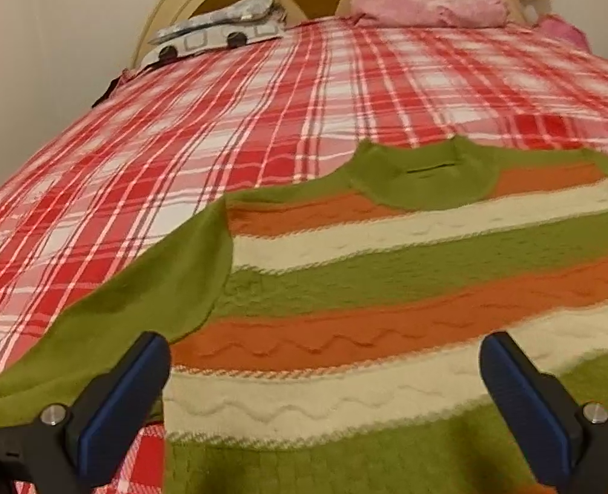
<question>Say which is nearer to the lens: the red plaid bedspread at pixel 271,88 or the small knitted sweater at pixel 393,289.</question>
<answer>The small knitted sweater, it seems.</answer>
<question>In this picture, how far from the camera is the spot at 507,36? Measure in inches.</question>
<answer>I'd say 32.6 in.</answer>
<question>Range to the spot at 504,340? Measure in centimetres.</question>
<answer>I'd say 9.8 cm.</answer>
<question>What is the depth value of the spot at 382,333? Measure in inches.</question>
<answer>7.6 in or so.</answer>
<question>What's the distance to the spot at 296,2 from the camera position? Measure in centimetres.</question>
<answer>Depth: 133.6 cm.</answer>
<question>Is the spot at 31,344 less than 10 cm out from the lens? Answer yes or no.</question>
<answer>No.</answer>
